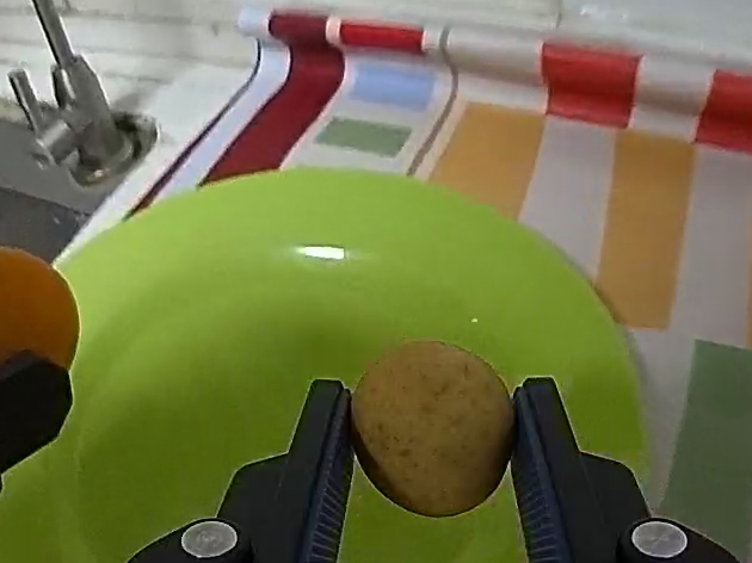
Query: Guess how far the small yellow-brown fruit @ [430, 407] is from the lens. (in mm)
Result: Approximately 109 mm
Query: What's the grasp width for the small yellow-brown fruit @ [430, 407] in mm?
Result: Approximately 25 mm
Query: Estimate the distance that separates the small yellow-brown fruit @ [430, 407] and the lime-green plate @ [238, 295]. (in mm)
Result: Approximately 166 mm
